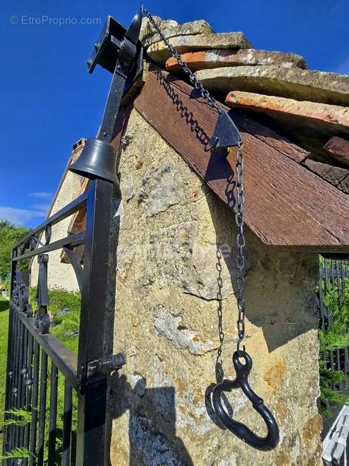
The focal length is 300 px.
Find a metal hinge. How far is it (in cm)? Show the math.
Position in the image: (106, 365)
Edge pixels: (86, 371), (125, 359)
Apparent size = √((125 − 86)² + (371 − 359)²) = 41 px
True size ≈ 9.8 cm
Depth = focal length × true size / apparent size = 300 × 9.8 / 41 = 71.7 cm
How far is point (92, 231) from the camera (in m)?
0.705
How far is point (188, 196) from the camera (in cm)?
82.6
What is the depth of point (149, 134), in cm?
100.0
